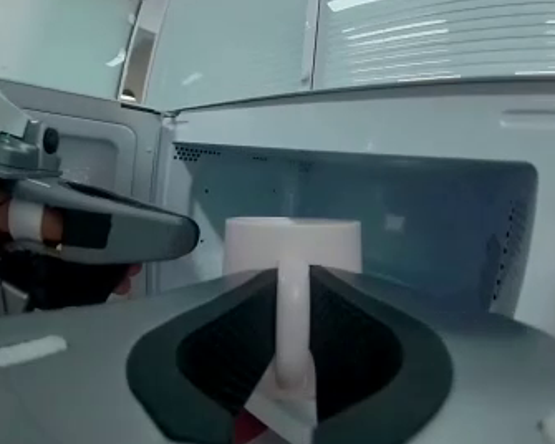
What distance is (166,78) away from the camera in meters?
1.176

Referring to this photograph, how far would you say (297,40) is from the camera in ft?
1.833

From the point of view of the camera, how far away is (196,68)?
944 mm

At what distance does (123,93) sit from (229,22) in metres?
2.026

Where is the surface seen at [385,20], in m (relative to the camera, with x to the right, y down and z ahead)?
(0.229, -0.419, 0.386)

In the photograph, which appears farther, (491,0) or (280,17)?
(280,17)

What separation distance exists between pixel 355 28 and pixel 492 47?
301 mm

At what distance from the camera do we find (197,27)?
941 mm

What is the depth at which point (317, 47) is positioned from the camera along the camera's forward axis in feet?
1.655

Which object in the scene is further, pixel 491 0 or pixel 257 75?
pixel 257 75

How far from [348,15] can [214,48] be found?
2.075 feet

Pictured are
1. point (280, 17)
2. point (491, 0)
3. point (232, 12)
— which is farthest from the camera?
point (232, 12)

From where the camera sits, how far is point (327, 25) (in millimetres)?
478

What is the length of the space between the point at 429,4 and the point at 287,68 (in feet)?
1.300

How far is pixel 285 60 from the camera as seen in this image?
1.950 feet

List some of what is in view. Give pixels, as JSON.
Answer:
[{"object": "cup", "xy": [292, 246]}]

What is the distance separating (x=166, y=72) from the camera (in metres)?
1.182

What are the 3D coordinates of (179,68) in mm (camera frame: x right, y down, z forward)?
(-513, -735, 1059)
